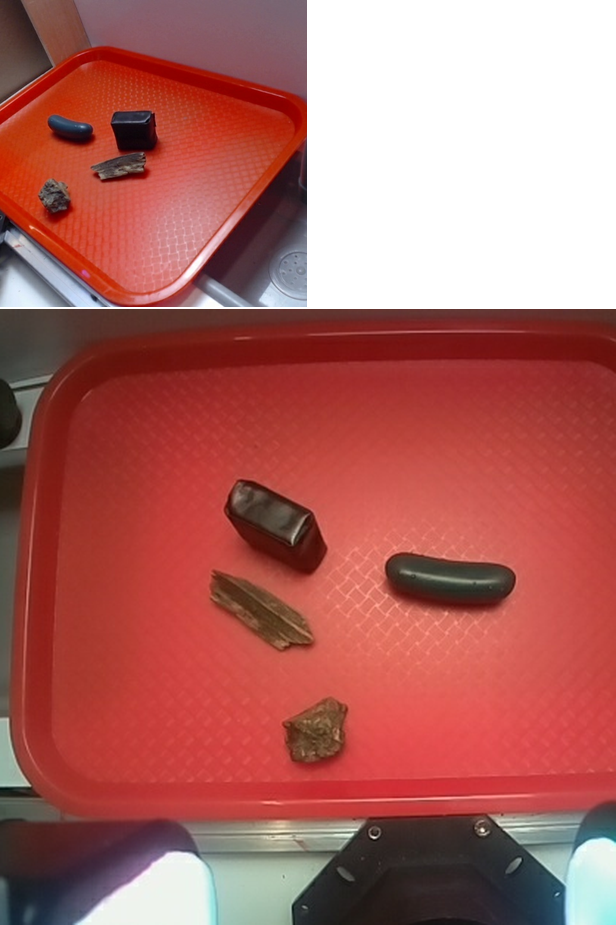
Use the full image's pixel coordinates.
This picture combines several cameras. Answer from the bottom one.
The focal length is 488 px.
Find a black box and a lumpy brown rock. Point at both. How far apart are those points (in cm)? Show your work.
Black box: at (276, 524), depth ≈ 25.9 cm
Lumpy brown rock: at (317, 731), depth ≈ 26.9 cm
Difference in the image plane ≈ 11.3 cm
Depth difference = 26.9 − 25.9 = 1.0 cm
Total distance = √(difference in the image plane² + depth difference²) = √(11.3² + 1.0²) = 11.3 cm
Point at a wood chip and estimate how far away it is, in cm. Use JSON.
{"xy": [261, 608], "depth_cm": 28.6}
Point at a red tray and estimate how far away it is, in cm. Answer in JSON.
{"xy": [544, 486], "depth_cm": 29.9}
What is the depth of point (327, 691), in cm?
29.0
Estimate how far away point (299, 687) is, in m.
0.291
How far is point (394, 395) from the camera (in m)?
0.306
